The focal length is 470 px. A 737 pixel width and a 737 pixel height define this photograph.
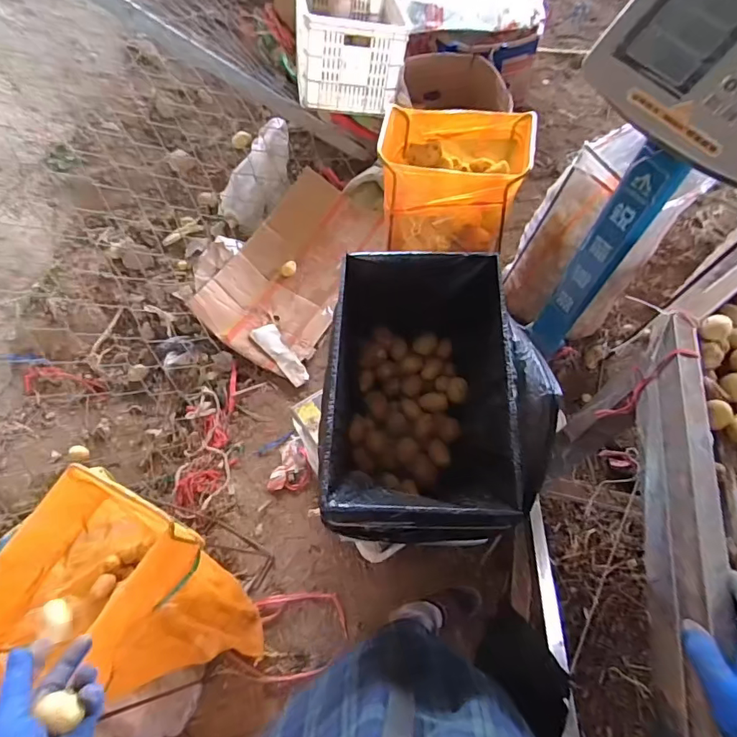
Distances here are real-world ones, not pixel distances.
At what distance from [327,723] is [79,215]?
1.797m

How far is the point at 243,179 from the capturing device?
5.822 ft

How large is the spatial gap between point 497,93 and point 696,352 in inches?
61.08

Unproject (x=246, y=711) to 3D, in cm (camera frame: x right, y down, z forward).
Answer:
(-27.6, 77.3, 107.0)

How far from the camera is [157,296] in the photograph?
5.416 ft

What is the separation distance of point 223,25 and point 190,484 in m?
1.774

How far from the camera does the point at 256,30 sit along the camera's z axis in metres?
2.158

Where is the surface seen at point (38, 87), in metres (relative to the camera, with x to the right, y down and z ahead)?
(-1.252, -1.068, 1.802)

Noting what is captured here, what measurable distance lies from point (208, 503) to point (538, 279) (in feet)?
3.540

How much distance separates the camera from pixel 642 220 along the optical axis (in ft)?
2.134

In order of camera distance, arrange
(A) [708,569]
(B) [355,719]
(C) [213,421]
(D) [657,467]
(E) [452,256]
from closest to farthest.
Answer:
(A) [708,569] < (B) [355,719] < (D) [657,467] < (E) [452,256] < (C) [213,421]

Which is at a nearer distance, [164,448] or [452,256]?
[452,256]

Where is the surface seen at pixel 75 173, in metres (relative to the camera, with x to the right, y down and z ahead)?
(-1.076, -0.716, 1.739)

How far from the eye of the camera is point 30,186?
1.666 m

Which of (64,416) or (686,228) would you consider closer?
(64,416)

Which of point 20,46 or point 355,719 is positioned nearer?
point 355,719

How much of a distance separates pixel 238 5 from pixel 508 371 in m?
2.287

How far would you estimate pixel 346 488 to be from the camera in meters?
0.619

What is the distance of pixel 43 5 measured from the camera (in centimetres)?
186.7

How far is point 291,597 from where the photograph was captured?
1166 millimetres

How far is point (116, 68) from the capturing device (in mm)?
1940

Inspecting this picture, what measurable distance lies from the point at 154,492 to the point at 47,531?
2.127 ft

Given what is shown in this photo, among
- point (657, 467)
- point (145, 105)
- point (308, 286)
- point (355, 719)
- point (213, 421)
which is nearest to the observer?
point (355, 719)
